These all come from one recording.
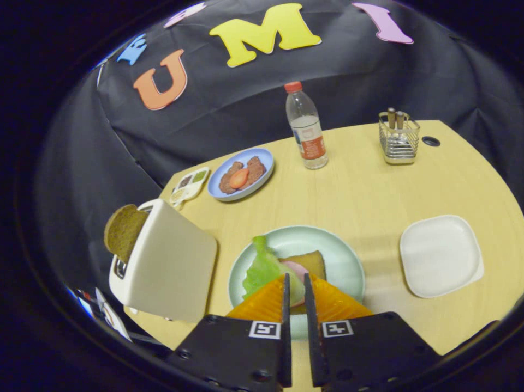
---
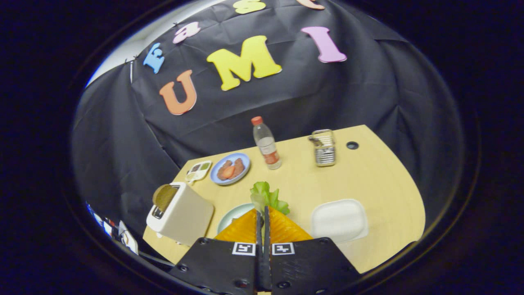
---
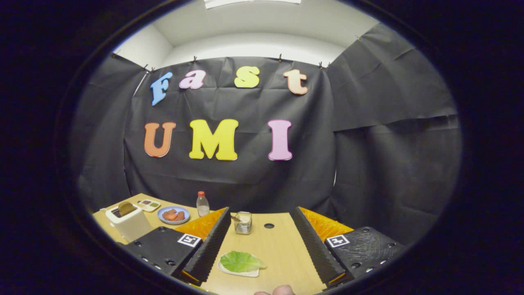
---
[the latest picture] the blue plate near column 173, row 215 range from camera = 20.2 in.
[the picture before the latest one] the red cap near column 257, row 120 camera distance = 16.2 in.
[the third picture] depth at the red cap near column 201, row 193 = 20.7 in.
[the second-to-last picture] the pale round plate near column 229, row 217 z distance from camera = 13.8 in.
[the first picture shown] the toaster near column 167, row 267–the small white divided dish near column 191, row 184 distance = 17.1 in.
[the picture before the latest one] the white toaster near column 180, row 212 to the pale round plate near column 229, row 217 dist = 6.2 in.
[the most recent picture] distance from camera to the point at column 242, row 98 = 34.7 in.
